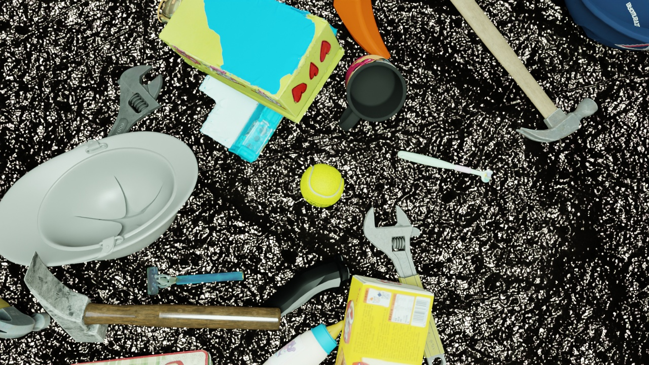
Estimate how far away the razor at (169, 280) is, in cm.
70.1
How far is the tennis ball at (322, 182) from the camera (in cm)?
69.6
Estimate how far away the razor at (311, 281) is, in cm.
69.7
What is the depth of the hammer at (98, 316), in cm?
61.4
